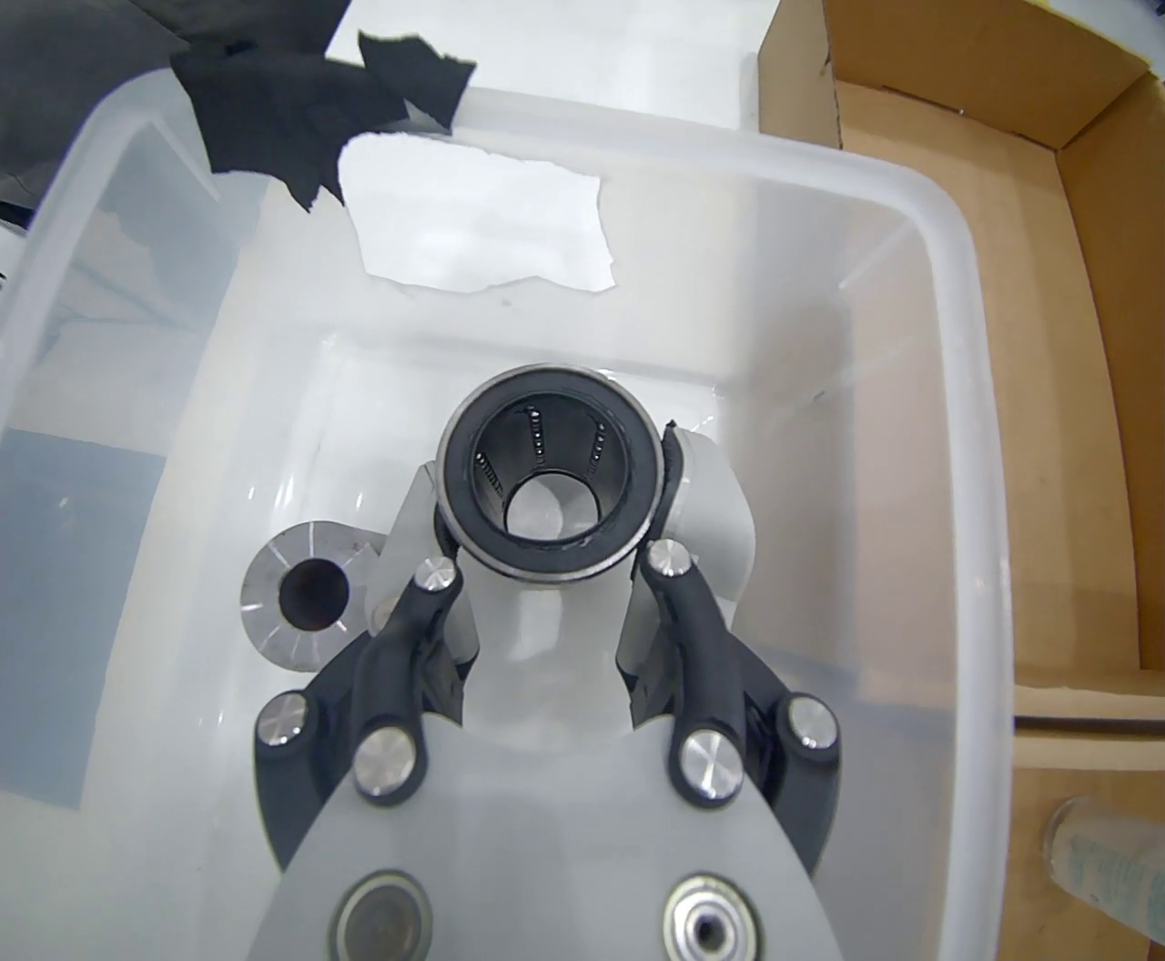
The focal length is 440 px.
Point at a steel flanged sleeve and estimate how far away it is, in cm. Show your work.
Pixel: (305, 598)
Endpoints: (291, 669), (321, 520)
Apparent span = √((321 - 291)² + (669 - 520)²) = 152 px
Physical span ≈ 3.8 cm
Distance from the camera = focal length · physical span / apparent span = 440 · 3.8 / 152 = 11.0 cm
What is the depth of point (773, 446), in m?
0.150
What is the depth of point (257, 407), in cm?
17.0
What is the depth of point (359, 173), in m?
0.106
